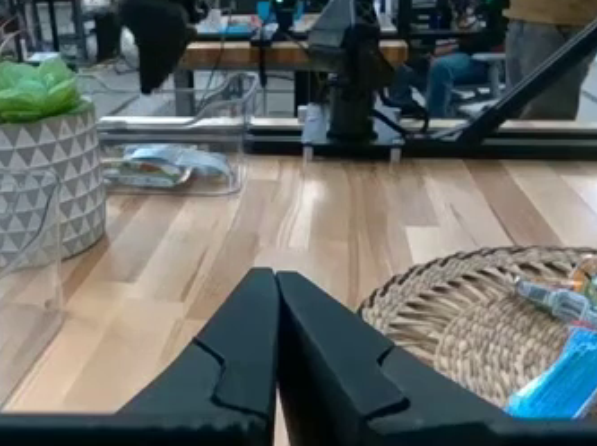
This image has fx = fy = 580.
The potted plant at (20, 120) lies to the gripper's left.
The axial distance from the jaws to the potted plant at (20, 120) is 36.5 cm.
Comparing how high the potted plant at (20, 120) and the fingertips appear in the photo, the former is higher.
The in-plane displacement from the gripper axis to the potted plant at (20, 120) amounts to 18.0 cm left and 4.4 cm down.
